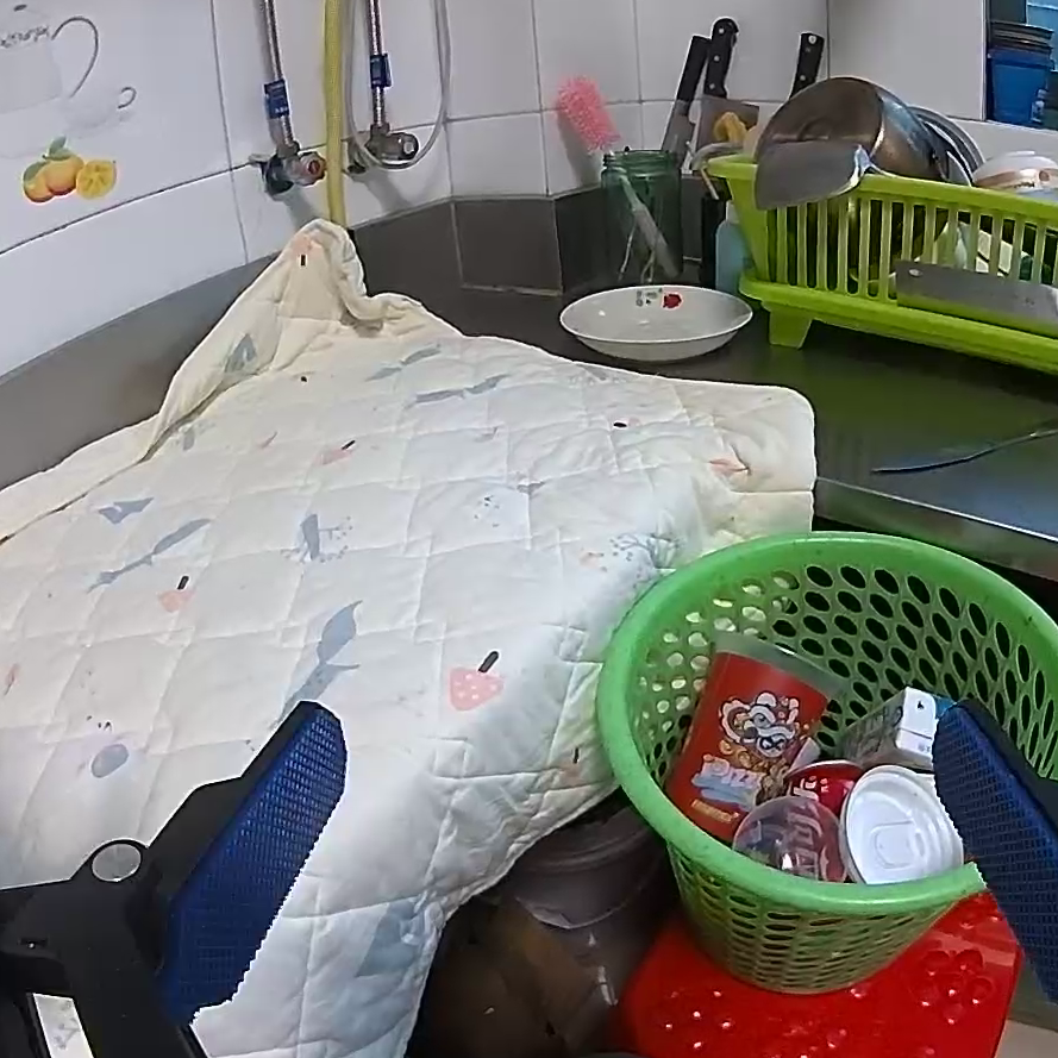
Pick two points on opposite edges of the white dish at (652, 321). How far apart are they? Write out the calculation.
Real span ≈ 17.6 cm
Edge pixels: (562, 324), (746, 324)
Apparent span = 746 - 562 = 184 px
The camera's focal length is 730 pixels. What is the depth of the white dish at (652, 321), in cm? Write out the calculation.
Distance from the camera = focal length * real span / apparent span = 730 * 17.6 / 184 = 69.8 cm
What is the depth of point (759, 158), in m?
0.590
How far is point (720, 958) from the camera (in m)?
0.438
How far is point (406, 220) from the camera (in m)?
0.826
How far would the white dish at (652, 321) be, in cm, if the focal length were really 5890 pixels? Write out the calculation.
Distance from the camera = focal length * real span / apparent span = 5890 * 17.6 / 184 = 563.4 cm
